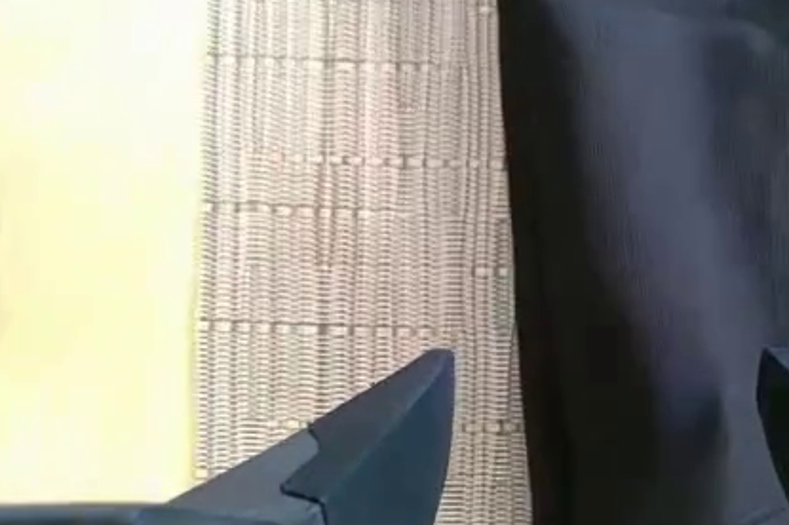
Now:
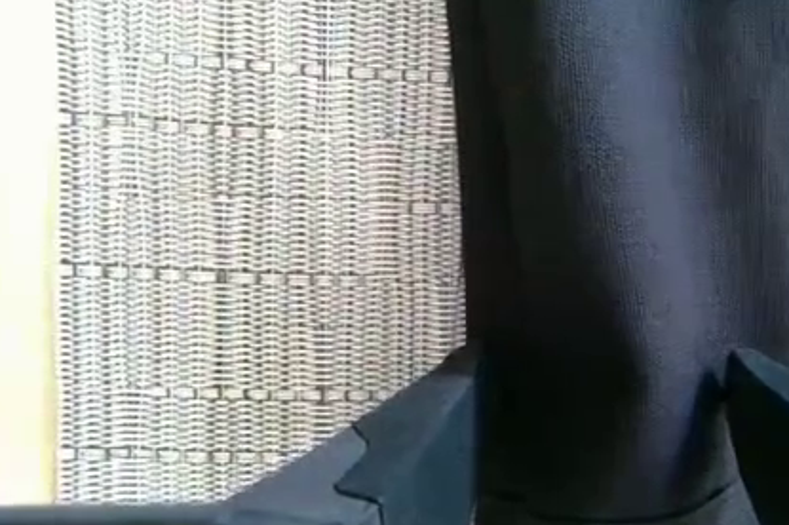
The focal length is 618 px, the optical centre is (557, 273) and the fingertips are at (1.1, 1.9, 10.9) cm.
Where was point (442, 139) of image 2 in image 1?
[498, 215]
